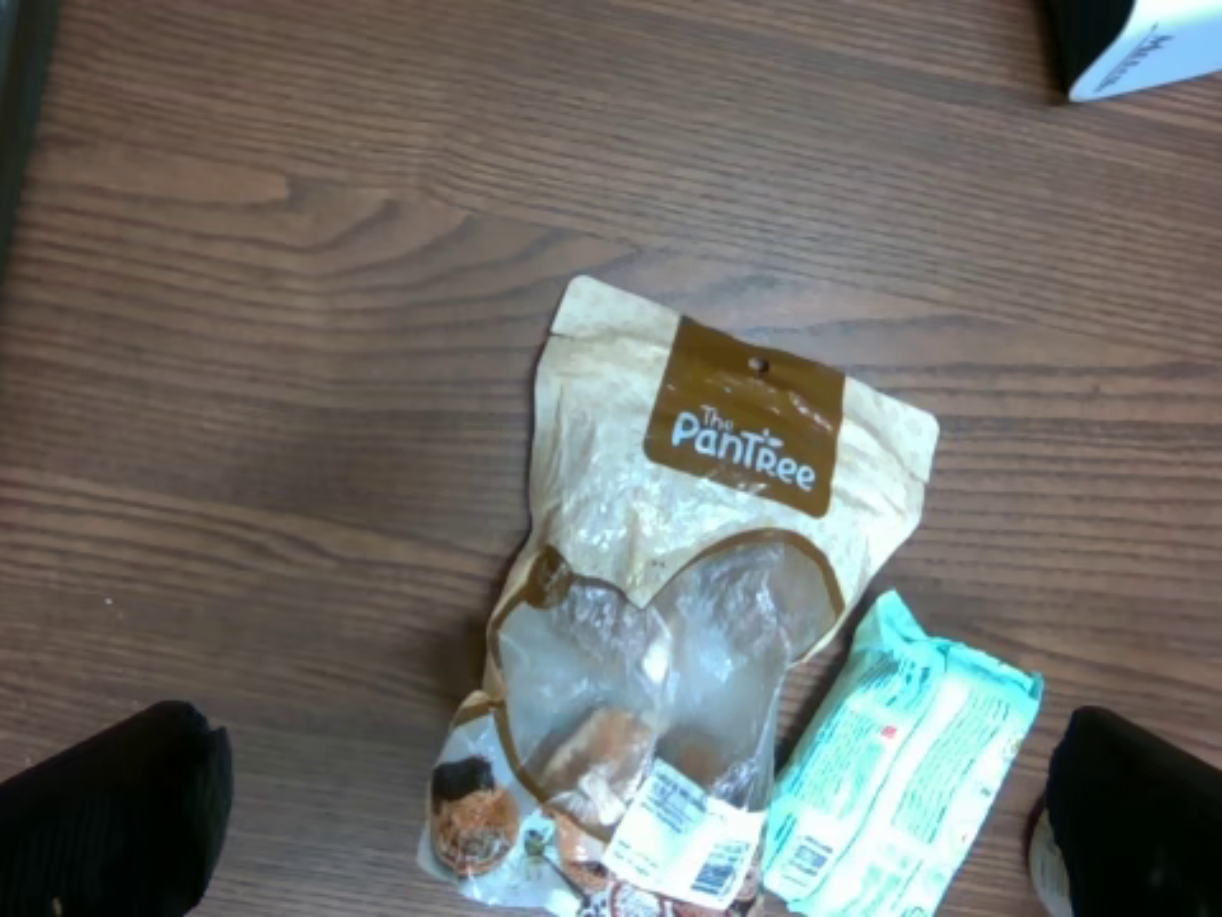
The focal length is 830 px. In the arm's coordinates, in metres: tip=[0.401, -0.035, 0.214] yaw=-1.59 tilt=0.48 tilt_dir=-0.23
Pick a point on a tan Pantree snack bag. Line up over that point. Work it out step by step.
Tan Pantree snack bag: at (731, 467)
Where the gripper would land: (552, 563)
Error right in the image ≈ 0.060 m
Error up in the image ≈ 0.033 m
Image right, in the arm's axes = (cos(yaw), sin(yaw)) = (cos(-1.59), sin(-1.59)) = (-0.019, -1.000)
Image up, in the arm's axes = (-sin(yaw), cos(yaw)) = (1.000, -0.019)
Move = error right × image right + error up × image up = 0.060 × (-0.019, -1.000) + 0.033 × (1.000, -0.019) = (0.032, -0.061) m
New position = tip + move = (0.401, -0.035) + (0.032, -0.061) = (0.433, -0.096) m
Distance to move = √(0.032² + (-0.061)²) = 0.069 m
Already lined up (within 0.02 m)? 0.069 ≥ 0.02, so no
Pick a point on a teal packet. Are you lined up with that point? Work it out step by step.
Teal packet: at (907, 750)
Where the gripper would land: (552, 563)
Error right in the image ≈ 0.130 m
Error up in the image ≈ -0.070 m
Image right, in the arm's axes = (cos(yaw), sin(yaw)) = (cos(-1.59), sin(-1.59)) = (-0.019, -1.000)
Image up, in the arm's axes = (-sin(yaw), cos(yaw)) = (1.000, -0.019)
Move = error right × image right + error up × image up = 0.130 × (-0.019, -1.000) + (-0.070) × (1.000, -0.019) = (-0.072, -0.129) m
New position = tip + move = (0.401, -0.035) + (-0.072, -0.129) = (0.329, -0.164) m
Distance to move = √((-0.072)² + (-0.129)²) = 0.148 m
Lined up (within 0.02 m)? 0.148 ≥ 0.02, so no
